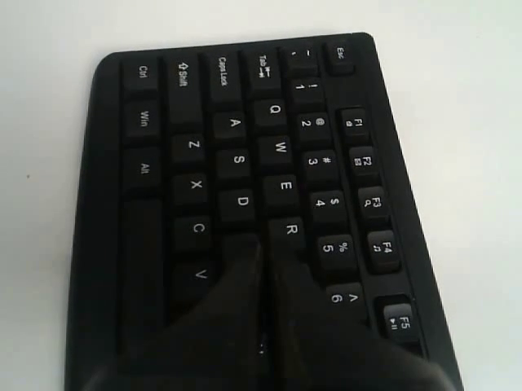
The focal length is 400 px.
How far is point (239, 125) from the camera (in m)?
0.177
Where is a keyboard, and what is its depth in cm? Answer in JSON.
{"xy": [223, 148], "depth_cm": 17.4}
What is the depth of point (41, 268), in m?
0.170
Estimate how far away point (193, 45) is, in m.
0.214
